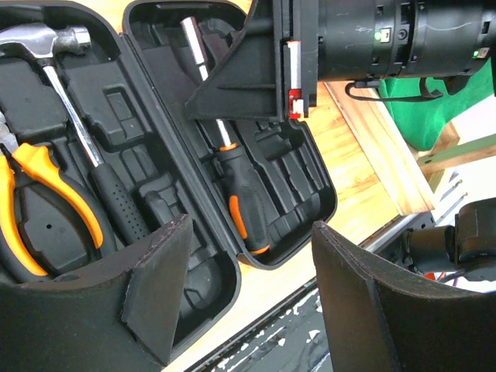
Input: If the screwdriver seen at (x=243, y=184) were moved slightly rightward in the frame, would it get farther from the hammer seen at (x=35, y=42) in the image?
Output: Yes
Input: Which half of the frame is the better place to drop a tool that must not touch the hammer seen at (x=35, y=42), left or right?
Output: Right
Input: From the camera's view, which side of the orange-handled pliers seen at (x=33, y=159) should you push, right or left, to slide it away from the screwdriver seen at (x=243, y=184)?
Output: Right
